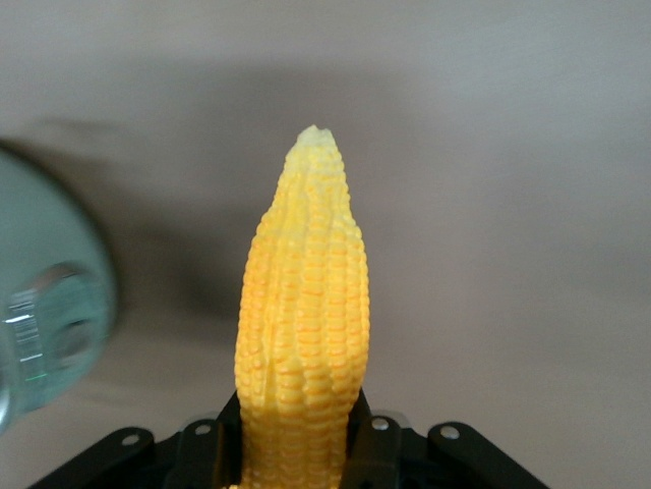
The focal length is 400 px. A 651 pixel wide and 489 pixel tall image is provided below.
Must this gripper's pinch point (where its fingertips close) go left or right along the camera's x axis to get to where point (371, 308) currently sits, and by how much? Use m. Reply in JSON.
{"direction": "right", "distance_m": 0.050}

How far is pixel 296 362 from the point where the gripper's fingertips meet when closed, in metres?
0.06

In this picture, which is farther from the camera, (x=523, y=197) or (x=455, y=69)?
(x=523, y=197)

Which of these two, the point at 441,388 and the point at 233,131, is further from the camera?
the point at 441,388

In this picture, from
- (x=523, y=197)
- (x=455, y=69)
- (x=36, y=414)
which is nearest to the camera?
(x=455, y=69)

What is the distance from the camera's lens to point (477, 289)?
1.088 feet

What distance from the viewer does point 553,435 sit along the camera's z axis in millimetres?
377

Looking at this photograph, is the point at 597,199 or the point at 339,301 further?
the point at 597,199

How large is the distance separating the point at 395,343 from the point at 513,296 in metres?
0.11

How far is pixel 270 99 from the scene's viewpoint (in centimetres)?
29.8

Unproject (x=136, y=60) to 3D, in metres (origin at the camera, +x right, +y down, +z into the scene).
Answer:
(-0.148, -0.144, 0.302)

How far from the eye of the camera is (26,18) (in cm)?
30.4

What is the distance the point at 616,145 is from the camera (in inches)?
10.74

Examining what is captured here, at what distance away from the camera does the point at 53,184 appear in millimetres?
356

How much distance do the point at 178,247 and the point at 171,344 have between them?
115mm

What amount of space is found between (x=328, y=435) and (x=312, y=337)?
0.03 meters

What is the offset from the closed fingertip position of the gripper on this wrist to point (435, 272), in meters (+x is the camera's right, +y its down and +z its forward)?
(0.101, -0.038, 0.168)

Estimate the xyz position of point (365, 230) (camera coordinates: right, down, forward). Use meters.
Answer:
(0.031, -0.013, 0.327)

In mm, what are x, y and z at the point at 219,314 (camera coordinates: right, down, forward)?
(-106, 66, 384)

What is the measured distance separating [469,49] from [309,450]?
265 millimetres

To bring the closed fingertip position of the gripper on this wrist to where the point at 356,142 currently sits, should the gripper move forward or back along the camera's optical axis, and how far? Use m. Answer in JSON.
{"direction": "forward", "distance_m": 0.137}

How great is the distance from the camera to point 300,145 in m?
0.14

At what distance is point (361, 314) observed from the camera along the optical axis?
0.409ft

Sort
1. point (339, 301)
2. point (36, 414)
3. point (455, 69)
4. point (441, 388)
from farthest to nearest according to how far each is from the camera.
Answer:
1. point (36, 414)
2. point (441, 388)
3. point (455, 69)
4. point (339, 301)

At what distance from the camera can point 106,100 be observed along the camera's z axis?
0.32 meters

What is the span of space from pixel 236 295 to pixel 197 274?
4.1cm

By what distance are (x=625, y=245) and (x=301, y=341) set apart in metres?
0.30
